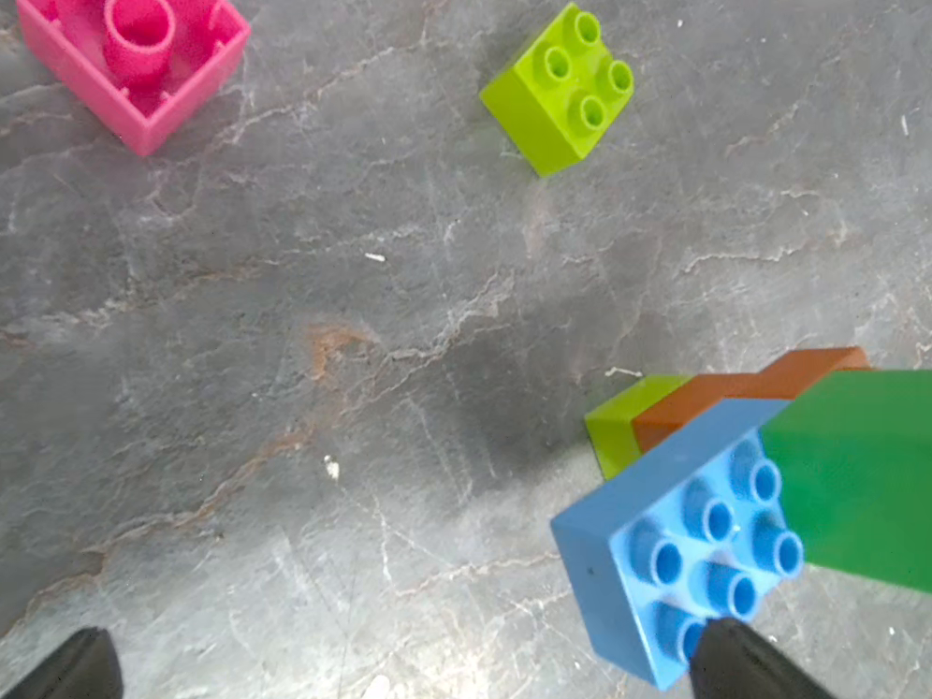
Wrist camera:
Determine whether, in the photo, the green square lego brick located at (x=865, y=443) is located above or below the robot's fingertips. In the photo, the green square lego brick located at (x=865, y=443) is above the robot's fingertips.
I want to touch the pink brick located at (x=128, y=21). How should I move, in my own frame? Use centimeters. 5.7 centimetres to the left, 7.9 centimetres up and 8.0 centimetres forward, relative to the hand.
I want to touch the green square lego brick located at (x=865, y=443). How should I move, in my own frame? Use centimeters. 9.0 centimetres to the right, 1.1 centimetres up and 3.6 centimetres forward, relative to the hand.
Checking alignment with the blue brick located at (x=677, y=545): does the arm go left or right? Right, no doubt.
